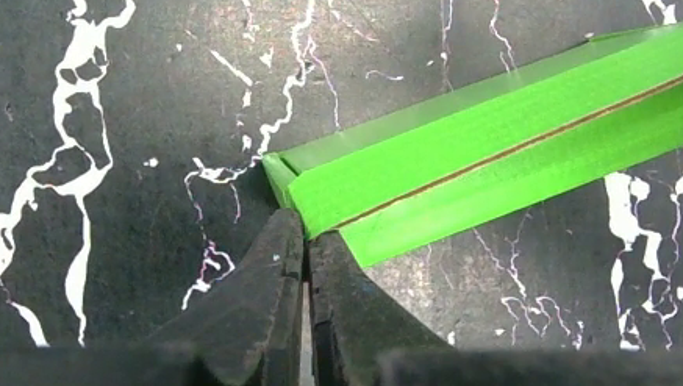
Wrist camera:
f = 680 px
Prompt: How far away does point column 579, row 258 sit from the point where this was shot?
Response: 25.1cm

Prompt: In this image, which is closer: point column 285, row 296 or point column 386, row 150?
Response: Point column 285, row 296

Prompt: How much is the distance from point column 49, row 110 to point column 369, row 64?
Response: 10.8cm

Prompt: Can you tell if point column 369, row 64 is more than 10cm away from the camera? Answer yes or no.
Response: Yes

Prompt: How much distance separates the camera from point column 49, row 110?
Response: 21.7cm

Prompt: what is distance of point column 566, row 77 to the camera
Response: 15.0cm

Prompt: depth from camera for point column 658, row 116
Response: 15.9cm

Prompt: How far is it from point column 566, row 77 over to point column 386, row 150?
Response: 4.3cm

